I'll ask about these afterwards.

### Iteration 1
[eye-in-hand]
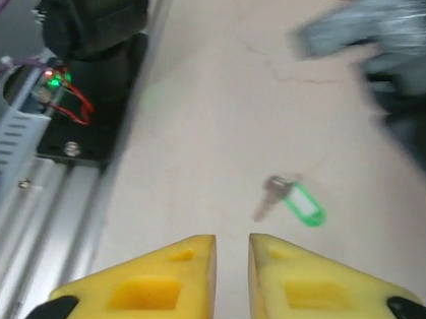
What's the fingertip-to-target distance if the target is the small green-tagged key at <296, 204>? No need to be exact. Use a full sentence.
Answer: The straight-line distance between the gripper tips and the small green-tagged key at <296, 204> is 28 cm.

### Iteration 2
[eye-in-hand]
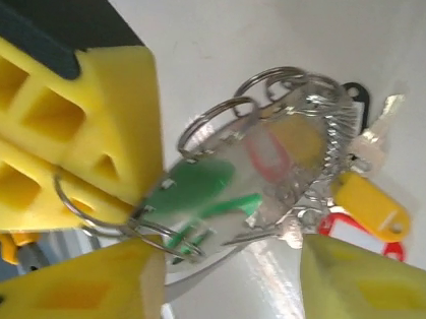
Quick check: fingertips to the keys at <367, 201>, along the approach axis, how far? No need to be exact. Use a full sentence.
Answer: Looking down the gripper's axis, the fingertips are behind the keys at <367, 201> by 11 cm.

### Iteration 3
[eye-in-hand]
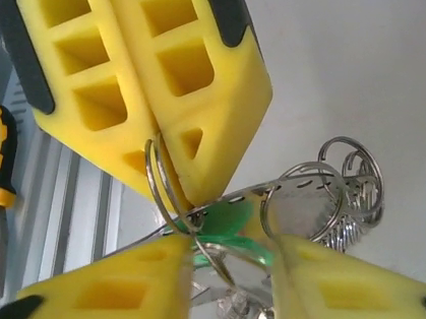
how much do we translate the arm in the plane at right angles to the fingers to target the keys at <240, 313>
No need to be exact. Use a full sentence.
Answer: The alignment correction needed for the keys at <240, 313> in the end effector's frame is 1 cm right and 15 cm down.
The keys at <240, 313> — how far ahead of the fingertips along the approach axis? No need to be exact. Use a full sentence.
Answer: In the pointing direction, the distance still to close between the jaws and the keys at <240, 313> is 9 cm.

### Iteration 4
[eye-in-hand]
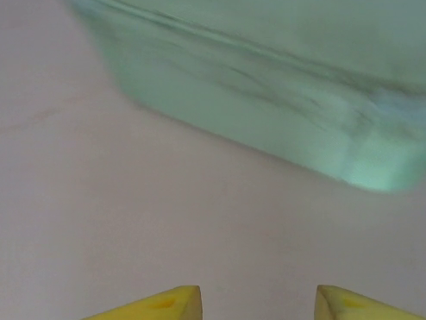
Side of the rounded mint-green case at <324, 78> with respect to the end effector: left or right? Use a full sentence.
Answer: The rounded mint-green case at <324, 78> lies to the gripper's right.
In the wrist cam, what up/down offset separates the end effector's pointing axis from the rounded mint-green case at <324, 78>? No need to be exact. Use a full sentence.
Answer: The TCP, moving up or down in the tool frame to center on the rounded mint-green case at <324, 78>, needs to go 5 cm up.

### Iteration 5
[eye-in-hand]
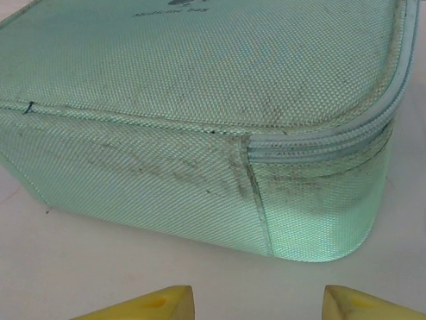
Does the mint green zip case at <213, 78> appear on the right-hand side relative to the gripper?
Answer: No.
